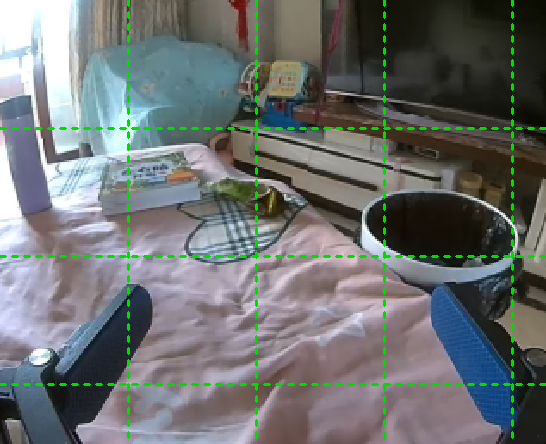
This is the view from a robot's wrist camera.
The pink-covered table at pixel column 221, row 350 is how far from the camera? Roughly 26 cm
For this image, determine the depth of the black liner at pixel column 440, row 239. Roughly 47 cm
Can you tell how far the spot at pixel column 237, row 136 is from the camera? Roughly 179 cm
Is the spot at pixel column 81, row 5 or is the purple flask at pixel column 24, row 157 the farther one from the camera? The spot at pixel column 81, row 5
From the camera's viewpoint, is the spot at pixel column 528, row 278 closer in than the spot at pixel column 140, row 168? No
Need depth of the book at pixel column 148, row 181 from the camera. Roughly 51 cm
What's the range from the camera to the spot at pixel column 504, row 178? Roughly 108 cm
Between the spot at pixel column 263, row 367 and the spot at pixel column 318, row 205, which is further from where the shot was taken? The spot at pixel column 318, row 205
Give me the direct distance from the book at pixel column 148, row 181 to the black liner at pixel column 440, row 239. Roughly 46 cm
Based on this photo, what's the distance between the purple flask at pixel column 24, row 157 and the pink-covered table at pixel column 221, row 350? Roughly 45 cm
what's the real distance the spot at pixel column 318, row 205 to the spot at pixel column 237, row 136 Roughly 60 cm
